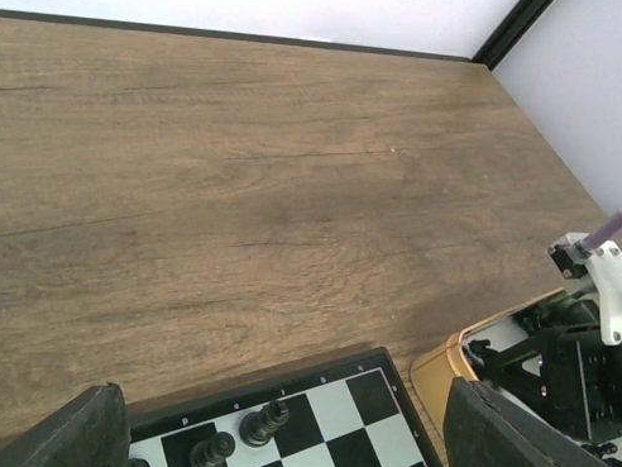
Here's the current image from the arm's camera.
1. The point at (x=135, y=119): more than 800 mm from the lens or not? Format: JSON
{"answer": false}
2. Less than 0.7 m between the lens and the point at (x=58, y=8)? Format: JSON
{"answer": true}
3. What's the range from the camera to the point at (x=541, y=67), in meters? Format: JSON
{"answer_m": 0.77}
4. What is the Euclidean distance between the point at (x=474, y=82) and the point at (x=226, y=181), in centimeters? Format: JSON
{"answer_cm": 48}
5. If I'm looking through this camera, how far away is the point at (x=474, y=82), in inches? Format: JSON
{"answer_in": 29}
